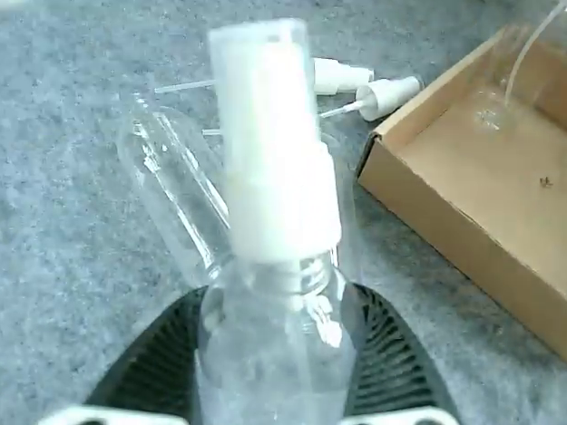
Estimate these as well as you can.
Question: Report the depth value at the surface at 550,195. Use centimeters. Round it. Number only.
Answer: 25

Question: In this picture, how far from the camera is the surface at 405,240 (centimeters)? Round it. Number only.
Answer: 22

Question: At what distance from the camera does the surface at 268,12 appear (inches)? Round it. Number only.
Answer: 12

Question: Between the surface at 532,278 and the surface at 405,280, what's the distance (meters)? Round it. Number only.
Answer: 0.06

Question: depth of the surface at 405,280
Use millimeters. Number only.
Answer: 210

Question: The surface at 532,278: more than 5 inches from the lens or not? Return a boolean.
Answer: true

